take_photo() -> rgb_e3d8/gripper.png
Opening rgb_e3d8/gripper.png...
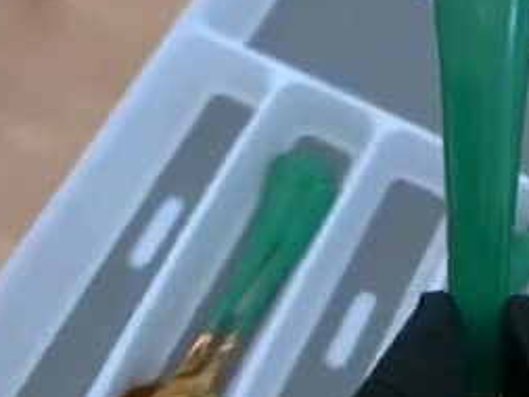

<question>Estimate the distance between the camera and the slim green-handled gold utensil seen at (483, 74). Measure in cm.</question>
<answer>It's about 9.1 cm away.</answer>
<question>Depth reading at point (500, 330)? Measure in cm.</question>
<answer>Approximately 8.7 cm.</answer>
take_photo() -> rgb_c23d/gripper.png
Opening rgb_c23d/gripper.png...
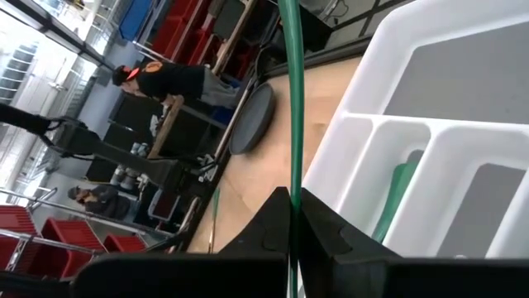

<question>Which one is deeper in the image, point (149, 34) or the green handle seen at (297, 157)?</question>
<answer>Point (149, 34) is deeper.</answer>
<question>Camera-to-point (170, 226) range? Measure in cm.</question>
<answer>It's roughly 262.2 cm from the lens.</answer>
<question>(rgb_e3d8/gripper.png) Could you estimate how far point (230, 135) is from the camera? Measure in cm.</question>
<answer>Somewhere near 38.5 cm.</answer>
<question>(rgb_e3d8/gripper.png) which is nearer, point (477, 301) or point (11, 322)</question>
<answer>Point (477, 301), it seems.</answer>
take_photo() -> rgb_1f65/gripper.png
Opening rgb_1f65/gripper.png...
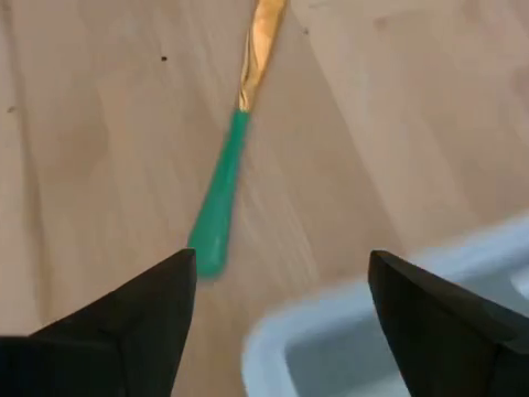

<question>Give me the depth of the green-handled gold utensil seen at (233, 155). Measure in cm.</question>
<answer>Depth: 21.0 cm.</answer>
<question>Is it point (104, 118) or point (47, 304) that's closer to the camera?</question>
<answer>Point (47, 304) is closer.</answer>
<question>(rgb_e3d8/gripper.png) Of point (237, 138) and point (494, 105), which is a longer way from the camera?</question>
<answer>Probably point (237, 138).</answer>
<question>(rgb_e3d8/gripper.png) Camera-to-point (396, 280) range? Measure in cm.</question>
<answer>Roughly 35.3 cm.</answer>
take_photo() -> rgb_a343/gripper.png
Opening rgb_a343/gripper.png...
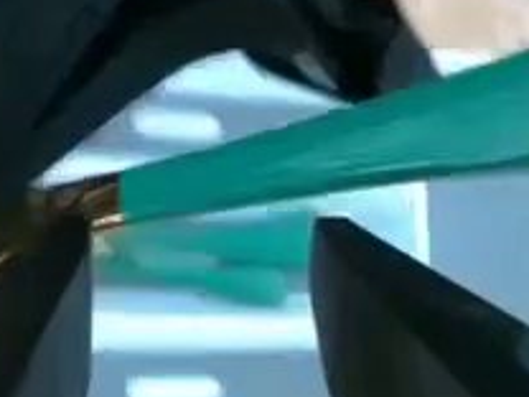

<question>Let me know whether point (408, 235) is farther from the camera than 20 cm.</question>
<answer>Yes</answer>
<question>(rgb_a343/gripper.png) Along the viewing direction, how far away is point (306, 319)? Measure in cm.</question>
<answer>Maybe 38.1 cm.</answer>
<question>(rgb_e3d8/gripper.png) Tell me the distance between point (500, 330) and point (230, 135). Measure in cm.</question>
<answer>My estimate is 30.6 cm.</answer>
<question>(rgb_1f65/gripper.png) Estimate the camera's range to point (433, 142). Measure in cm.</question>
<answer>It's roughly 21.4 cm from the lens.</answer>
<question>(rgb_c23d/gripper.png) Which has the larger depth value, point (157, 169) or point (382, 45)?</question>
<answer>point (157, 169)</answer>
